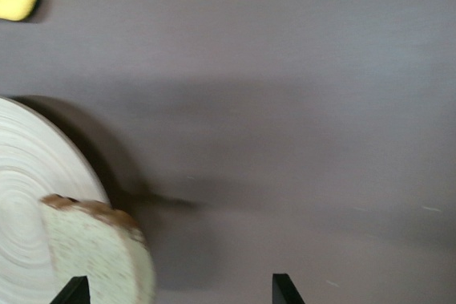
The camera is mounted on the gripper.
Input: Give me the fingertip distance to the round beige wooden plate located at (8, 158). Report lengths in m. Just the number.
Output: 0.279
